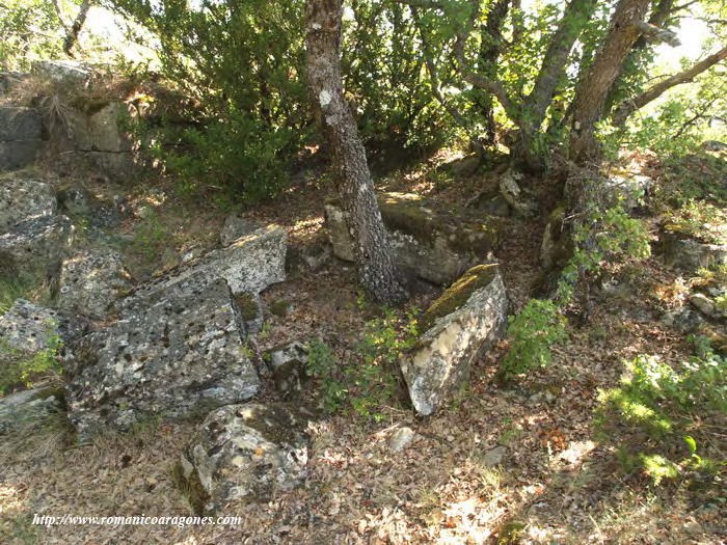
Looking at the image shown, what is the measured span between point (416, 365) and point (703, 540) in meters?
2.51

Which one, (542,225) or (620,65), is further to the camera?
(542,225)

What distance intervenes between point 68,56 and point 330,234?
9522mm

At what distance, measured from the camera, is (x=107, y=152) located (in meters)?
9.54

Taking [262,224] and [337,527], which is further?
[262,224]

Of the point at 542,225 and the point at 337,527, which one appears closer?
the point at 337,527

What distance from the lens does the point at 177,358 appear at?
4715mm

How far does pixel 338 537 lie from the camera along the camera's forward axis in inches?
143

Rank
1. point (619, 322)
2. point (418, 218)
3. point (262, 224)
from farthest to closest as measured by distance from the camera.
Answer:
point (262, 224) → point (418, 218) → point (619, 322)

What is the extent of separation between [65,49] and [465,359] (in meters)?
13.2

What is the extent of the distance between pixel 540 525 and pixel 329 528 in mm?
1716

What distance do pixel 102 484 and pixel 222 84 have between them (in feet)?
21.9

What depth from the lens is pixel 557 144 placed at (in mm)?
6574

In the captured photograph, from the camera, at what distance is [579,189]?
19.2ft

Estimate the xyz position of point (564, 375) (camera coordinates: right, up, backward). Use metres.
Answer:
(2.24, -1.15, -4.82)

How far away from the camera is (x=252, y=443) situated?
4078 mm

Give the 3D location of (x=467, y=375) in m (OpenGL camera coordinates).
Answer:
(1.17, -1.15, -4.85)

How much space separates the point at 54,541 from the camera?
12.6ft

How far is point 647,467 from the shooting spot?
3389 millimetres

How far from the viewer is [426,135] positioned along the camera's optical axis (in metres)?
9.00

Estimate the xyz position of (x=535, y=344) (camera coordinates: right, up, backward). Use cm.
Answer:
(186, -77, -467)

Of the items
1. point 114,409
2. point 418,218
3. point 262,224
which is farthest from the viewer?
point 262,224

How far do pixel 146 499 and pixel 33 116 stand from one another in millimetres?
9563
